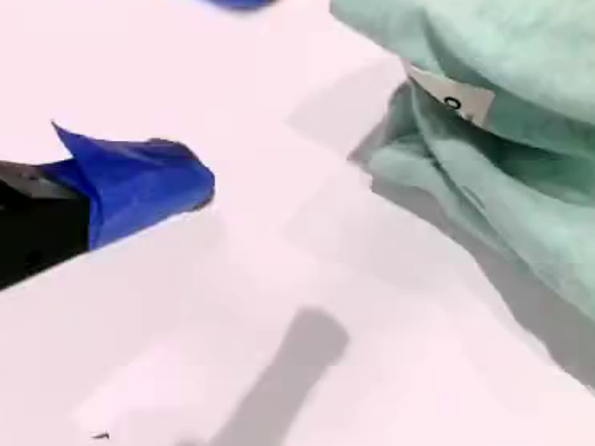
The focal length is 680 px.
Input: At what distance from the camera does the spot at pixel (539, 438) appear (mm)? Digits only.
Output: 113
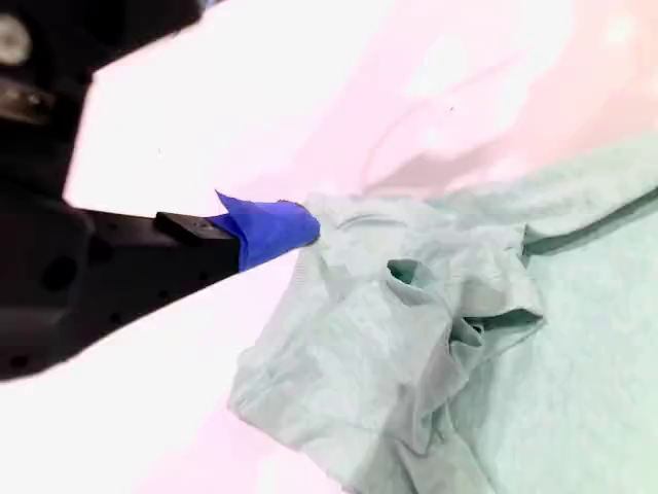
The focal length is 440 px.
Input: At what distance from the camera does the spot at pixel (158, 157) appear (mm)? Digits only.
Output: 309
